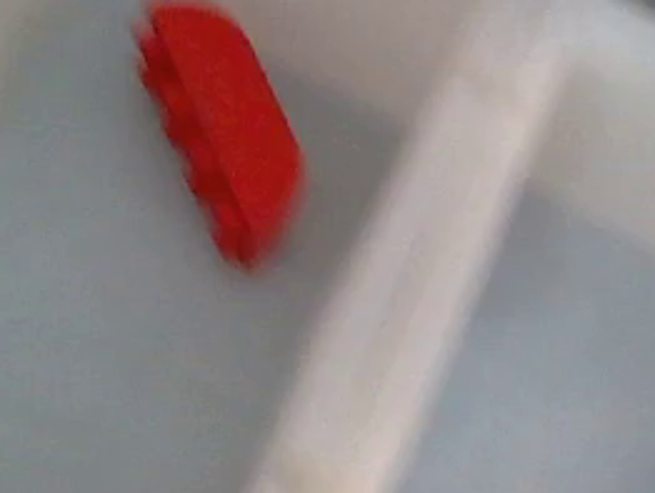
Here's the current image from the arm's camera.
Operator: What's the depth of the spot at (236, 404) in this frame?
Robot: 25.2cm
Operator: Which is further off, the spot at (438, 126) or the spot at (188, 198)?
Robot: the spot at (188, 198)
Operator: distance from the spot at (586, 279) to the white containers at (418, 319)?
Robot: 10.7cm
